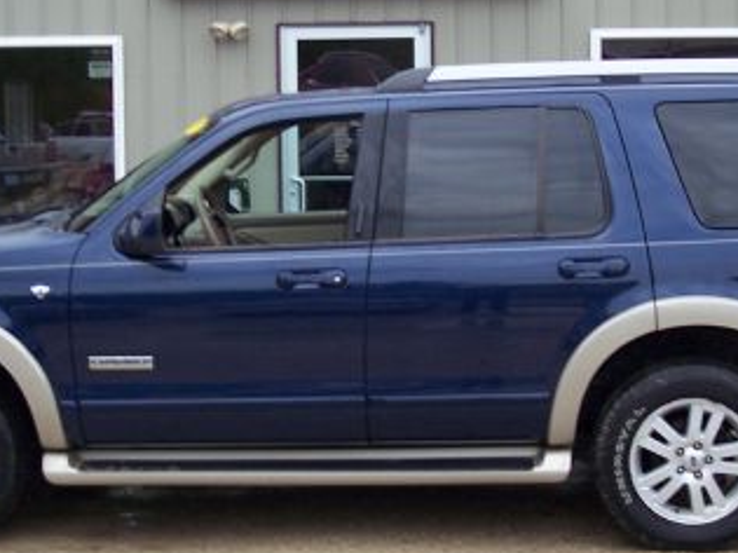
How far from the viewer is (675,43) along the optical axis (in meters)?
10.4

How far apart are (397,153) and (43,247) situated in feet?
5.00

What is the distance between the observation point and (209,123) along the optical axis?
21.0 ft

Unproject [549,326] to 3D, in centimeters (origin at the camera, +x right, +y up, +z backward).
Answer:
(73, -20, -602)

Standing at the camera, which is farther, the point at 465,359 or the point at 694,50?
the point at 694,50

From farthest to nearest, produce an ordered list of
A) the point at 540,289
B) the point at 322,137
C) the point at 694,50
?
the point at 694,50 → the point at 322,137 → the point at 540,289

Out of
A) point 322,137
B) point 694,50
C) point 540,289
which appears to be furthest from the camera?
point 694,50

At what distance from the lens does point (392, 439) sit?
615 centimetres

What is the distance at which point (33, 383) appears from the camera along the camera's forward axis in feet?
20.1

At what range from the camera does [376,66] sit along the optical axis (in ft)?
34.4

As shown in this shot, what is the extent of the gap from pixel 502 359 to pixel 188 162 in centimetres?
154

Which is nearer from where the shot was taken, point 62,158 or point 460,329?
point 460,329

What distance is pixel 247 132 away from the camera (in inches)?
247

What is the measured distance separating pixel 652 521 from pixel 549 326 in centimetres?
92

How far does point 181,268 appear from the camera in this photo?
20.0ft

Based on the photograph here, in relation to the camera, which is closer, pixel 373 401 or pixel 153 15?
pixel 373 401

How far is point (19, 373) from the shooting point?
6122 mm

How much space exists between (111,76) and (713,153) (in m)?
5.51

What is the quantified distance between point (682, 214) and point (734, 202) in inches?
9.1

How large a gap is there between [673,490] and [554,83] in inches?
70.1

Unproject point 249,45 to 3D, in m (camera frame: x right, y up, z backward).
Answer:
(-0.84, 1.63, -10.42)

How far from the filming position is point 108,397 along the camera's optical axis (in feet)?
20.1

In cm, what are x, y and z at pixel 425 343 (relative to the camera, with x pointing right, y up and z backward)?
(23, -27, -604)
